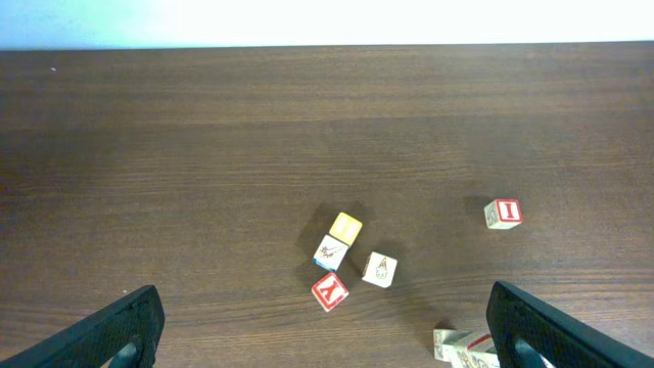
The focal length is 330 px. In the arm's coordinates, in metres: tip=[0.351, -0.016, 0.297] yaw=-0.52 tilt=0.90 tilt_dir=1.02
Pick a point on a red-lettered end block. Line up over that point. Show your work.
Red-lettered end block: pixel (330, 291)
Where the gripper would land: (314, 330)
Gap right in the image ≈ 0.016 m
Gap up in the image ≈ 0.039 m
Image right, in the arm's axes = (cos(yaw), sin(yaw)) = (cos(-0.52), sin(-0.52)) = (0.868, -0.497)
Image up, in the arm's axes = (-sin(yaw), cos(yaw)) = (0.497, 0.868)
Move = gap right × image right + gap up × image up = 0.016 × (0.868, -0.497) + 0.039 × (0.497, 0.868) = (0.033, 0.026) m
Target = tip + move = (0.351, -0.016) + (0.033, 0.026) = (0.384, 0.010) m
Distance to move = √(0.033² + 0.026²) = 0.042 m
Lined up before moving (within 0.02 m)? 0.042 ≥ 0.02, so no
